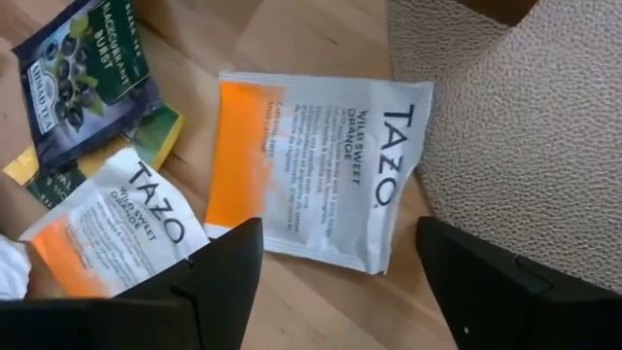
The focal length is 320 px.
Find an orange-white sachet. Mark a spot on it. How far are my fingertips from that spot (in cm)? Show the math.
Where the fingertips would meet: at (347, 230), depth ≈ 10.9 cm
Orange-white sachet: at (310, 167), depth ≈ 10.5 cm
Forward = object depth − fingertip depth = 10.5 − 10.9 = -0.4 cm
Right of the fingertips ≈ -1.3 cm
Down from the fingertips ≈ -2.1 cm
Total distance = √(forward² + right² + down²) = √((-0.4)² + (-1.3)² + (-2.1)²) = 2.5 cm
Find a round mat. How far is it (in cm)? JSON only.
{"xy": [526, 146], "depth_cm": 9.2}
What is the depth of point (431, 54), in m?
0.10
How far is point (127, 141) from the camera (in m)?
0.12
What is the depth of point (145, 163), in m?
0.12
